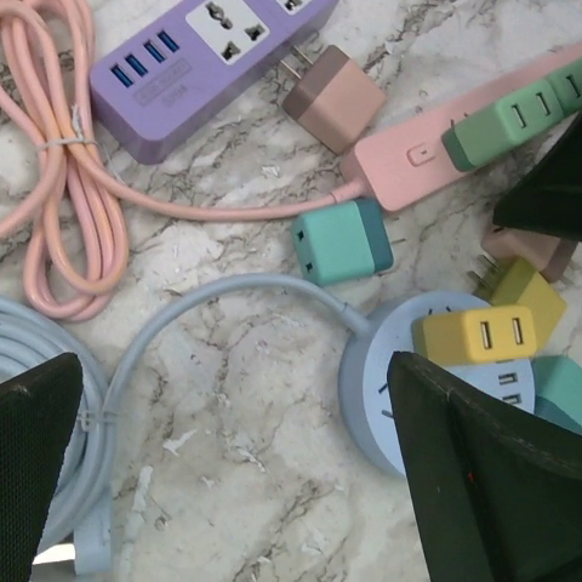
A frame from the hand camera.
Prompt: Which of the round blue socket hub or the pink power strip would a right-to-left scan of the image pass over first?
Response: the round blue socket hub

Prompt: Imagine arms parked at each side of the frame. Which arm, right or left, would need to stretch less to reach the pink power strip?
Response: right

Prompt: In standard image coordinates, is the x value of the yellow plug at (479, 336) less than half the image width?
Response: no

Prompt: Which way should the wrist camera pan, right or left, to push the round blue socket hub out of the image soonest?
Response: left

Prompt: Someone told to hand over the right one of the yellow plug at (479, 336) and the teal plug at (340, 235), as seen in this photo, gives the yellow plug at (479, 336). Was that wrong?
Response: no

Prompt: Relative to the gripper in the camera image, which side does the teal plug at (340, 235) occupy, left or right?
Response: right

